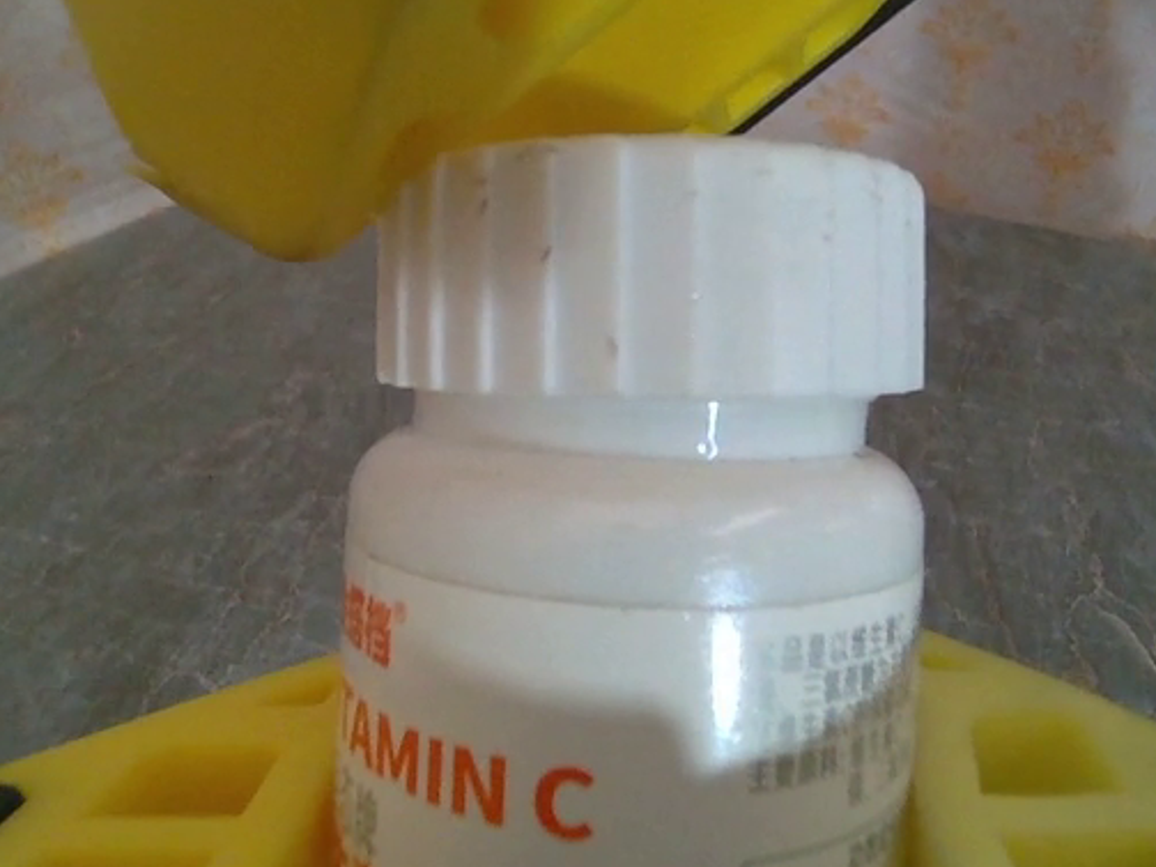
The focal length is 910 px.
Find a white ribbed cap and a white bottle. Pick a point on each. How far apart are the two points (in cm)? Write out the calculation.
White ribbed cap: at (715, 267), depth ≈ 5.1 cm
White bottle: at (633, 553), depth ≈ 5.0 cm
Offset across the image ≈ 1.6 cm
Depth offset = 5.1 - 5.0 = 0.1 cm
Straight-line distance = √(offset across the image² + depth offset²) = √(1.6² + 0.1²) = 1.6 cm
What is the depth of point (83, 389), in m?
0.396
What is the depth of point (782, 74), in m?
0.103
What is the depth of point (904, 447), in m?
0.365
